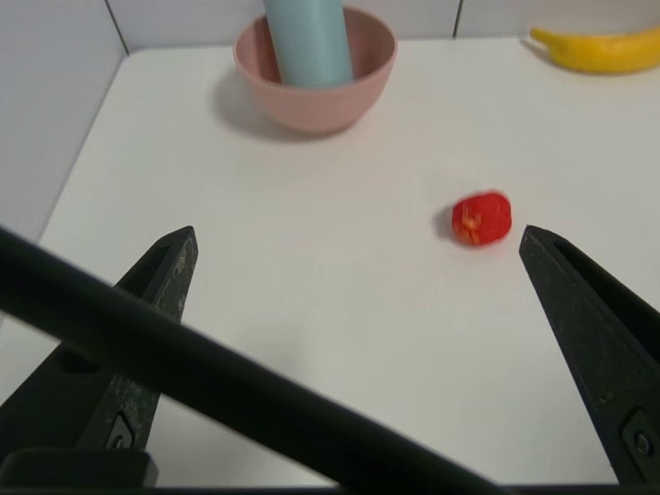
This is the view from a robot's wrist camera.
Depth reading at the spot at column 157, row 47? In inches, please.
21
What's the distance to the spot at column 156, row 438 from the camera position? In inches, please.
11
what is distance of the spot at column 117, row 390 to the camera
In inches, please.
3
